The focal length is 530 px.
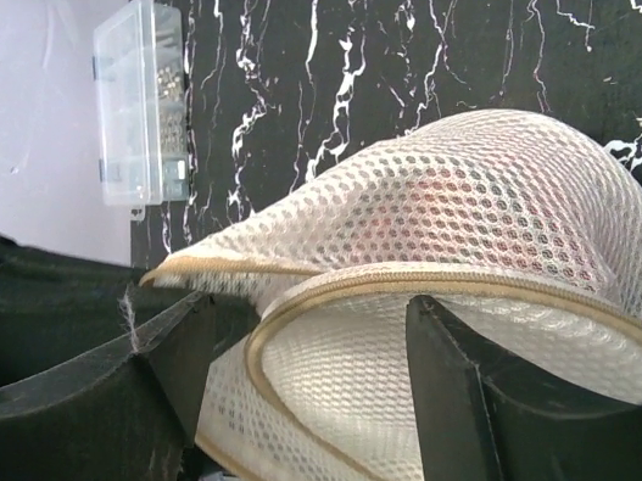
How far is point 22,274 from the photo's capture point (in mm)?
163

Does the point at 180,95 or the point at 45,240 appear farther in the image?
the point at 45,240

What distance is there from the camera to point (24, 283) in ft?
0.509

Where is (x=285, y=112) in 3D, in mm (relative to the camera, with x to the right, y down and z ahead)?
(-27, -101, 421)

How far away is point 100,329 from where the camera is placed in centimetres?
15.8

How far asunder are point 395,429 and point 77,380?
130mm

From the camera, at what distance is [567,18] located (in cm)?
25.0

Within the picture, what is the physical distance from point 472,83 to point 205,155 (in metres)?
0.302

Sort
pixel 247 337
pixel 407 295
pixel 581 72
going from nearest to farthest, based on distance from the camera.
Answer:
pixel 407 295 < pixel 247 337 < pixel 581 72

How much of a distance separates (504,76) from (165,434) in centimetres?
24.9

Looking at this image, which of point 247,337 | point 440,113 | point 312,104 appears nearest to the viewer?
point 247,337

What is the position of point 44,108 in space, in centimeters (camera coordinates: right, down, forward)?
(-31.2, -14.9, 60.2)

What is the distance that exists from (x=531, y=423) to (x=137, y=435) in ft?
0.211

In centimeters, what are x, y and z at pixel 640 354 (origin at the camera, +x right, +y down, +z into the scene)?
(8.7, 3.1, 14.1)

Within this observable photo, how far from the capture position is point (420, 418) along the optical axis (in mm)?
121

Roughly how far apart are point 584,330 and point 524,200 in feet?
0.128

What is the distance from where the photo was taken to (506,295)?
13.3 cm

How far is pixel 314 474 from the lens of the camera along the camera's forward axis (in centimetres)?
19.6

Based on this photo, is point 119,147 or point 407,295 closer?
point 407,295

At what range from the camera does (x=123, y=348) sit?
0.328 feet

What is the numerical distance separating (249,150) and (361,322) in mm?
324

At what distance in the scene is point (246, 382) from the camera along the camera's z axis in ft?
0.604

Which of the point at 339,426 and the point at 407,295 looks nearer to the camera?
the point at 407,295
